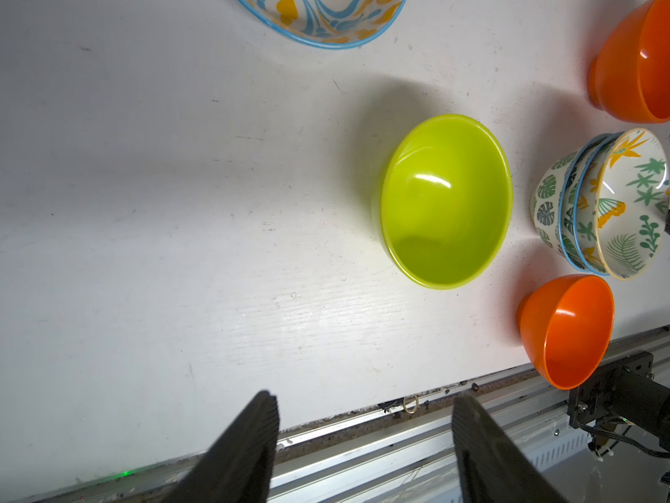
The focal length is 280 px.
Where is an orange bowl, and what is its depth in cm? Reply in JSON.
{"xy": [572, 311], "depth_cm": 31.7}
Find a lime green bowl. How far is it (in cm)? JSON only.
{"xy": [447, 187], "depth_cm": 23.5}
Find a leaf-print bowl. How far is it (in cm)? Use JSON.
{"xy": [335, 24], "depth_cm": 18.7}
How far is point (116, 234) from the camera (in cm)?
16.9
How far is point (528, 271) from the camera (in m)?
0.321
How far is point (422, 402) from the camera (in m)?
0.294
